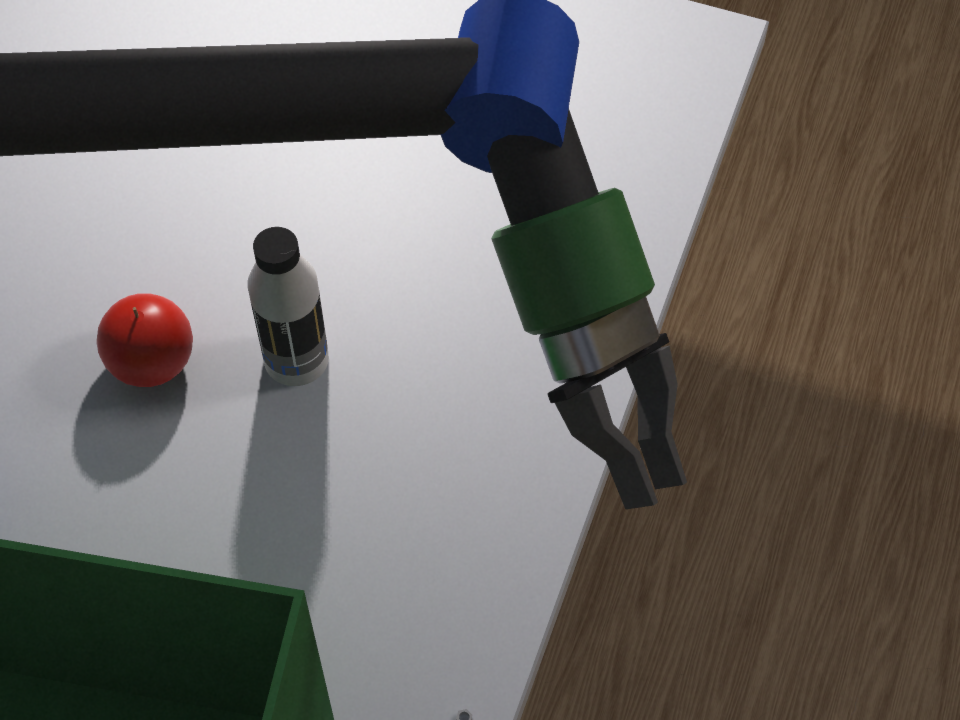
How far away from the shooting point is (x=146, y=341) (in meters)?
1.102

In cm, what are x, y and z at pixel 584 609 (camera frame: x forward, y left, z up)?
(176.8, -11.8, -28.1)

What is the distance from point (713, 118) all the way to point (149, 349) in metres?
0.499

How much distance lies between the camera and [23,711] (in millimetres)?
1019

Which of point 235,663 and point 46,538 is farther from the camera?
point 46,538

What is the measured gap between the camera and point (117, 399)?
114.4cm

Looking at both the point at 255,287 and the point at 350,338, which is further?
the point at 350,338

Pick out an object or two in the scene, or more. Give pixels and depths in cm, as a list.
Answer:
- bottle [287,309]: 106.5 cm

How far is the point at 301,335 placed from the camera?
1.096 meters

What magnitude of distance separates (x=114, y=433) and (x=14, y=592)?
0.800 feet

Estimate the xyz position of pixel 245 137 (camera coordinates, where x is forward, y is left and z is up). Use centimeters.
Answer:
(78.6, 11.8, 11.2)

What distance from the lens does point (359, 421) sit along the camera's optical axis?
1136 mm

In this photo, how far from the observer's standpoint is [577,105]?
4.238 ft

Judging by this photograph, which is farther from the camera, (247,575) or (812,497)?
(812,497)

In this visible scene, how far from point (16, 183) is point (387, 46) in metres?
0.555

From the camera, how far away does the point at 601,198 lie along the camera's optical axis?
31.78 inches

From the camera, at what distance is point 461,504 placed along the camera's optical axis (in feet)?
3.612

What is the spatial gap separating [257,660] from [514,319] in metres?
0.366
